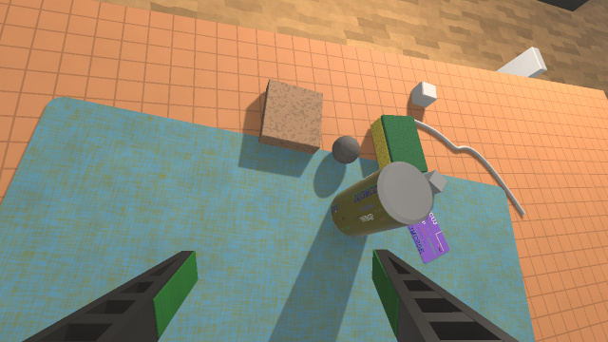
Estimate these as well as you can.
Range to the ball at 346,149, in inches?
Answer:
It's roughly 14.9 in from the lens.
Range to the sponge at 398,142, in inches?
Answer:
It's roughly 16.2 in from the lens.
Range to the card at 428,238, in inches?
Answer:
It's roughly 16.4 in from the lens.
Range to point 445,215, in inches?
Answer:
It's roughly 17.4 in from the lens.
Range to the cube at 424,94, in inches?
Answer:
It's roughly 18.7 in from the lens.
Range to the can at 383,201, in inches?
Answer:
It's roughly 10.7 in from the lens.
